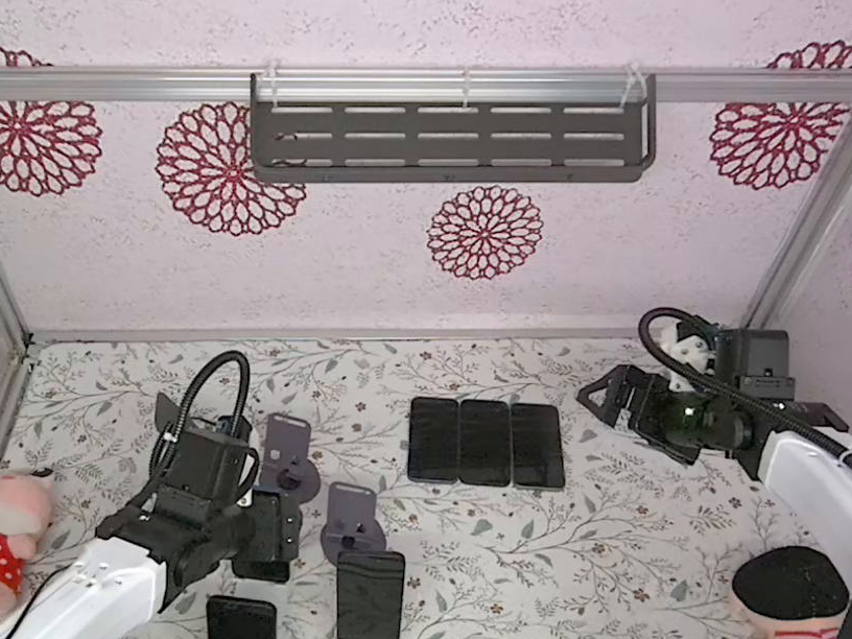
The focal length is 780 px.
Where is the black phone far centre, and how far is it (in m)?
(435, 426), 1.130 m
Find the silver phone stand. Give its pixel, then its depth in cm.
(277, 593), 94.7 cm
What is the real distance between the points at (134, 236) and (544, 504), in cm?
69.7
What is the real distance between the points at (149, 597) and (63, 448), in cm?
57.6
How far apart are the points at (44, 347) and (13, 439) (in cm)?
18.3
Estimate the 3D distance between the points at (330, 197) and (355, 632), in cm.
59.2
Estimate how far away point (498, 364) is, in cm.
121.1
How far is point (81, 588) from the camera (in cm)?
54.7
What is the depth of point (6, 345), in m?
1.259
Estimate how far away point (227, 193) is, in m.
1.089
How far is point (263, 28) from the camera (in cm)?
91.3
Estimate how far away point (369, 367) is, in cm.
120.8
